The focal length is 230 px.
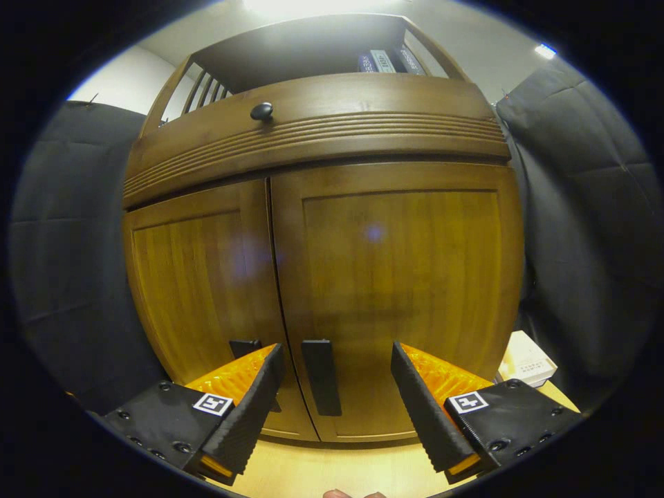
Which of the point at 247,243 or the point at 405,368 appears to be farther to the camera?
the point at 247,243

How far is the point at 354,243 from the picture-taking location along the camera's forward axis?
0.200 meters

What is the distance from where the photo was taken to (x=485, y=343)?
0.628 feet

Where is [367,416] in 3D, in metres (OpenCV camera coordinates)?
(0.049, 0.269, 0.227)

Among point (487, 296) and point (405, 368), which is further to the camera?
point (487, 296)

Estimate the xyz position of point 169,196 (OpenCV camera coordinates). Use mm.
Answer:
(-209, -78, 223)

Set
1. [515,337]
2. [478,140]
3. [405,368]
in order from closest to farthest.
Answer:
1. [405,368]
2. [478,140]
3. [515,337]

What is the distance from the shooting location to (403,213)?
19.2 cm

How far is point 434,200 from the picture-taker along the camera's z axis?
18.6cm

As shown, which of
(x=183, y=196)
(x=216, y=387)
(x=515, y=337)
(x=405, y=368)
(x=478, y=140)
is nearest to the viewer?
(x=216, y=387)

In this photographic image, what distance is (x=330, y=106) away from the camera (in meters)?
0.194

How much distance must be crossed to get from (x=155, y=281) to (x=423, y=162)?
1.190ft

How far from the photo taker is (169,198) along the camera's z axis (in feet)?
0.736

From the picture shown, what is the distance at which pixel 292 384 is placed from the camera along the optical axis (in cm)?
23.1

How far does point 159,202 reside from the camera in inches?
8.99

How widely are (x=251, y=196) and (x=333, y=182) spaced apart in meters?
0.084

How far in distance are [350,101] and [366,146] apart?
2.84 inches

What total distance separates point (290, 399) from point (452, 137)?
41.4 cm

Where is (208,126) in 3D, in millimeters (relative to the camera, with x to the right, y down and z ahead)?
(-158, -177, 210)

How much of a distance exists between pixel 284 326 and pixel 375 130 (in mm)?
249

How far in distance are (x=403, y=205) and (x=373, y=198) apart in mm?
28

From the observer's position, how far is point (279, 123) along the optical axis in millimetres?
201

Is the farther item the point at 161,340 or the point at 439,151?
the point at 161,340
